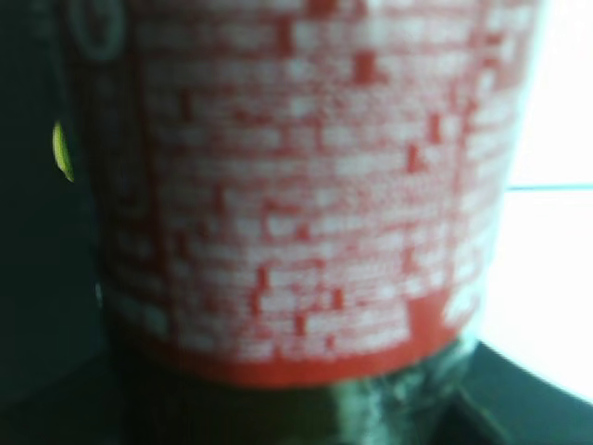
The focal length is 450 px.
What's the depth to point (6, 200)?
~0.299 m
For the log: distance between point (0, 218) and point (6, 200)?
~0.012 m
How far away does point (0, 218) sit from the point where this was shot?
~0.298 m
